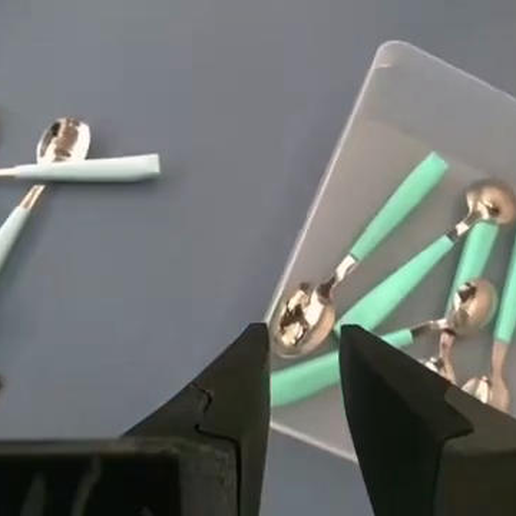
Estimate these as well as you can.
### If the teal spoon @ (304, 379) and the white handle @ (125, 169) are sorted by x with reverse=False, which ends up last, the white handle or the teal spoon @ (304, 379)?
the teal spoon

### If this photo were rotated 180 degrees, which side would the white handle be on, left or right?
right

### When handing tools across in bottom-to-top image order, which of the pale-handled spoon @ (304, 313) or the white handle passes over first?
the pale-handled spoon

